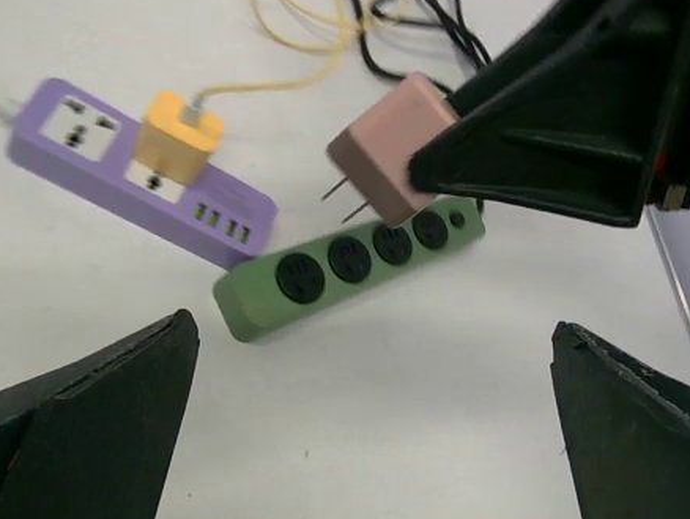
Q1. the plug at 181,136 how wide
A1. 4.0 cm

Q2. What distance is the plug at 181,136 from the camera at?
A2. Close to 35.1 cm.

